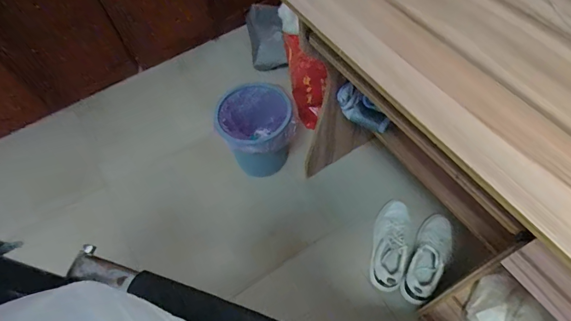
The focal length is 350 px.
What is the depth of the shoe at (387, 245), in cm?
110.2
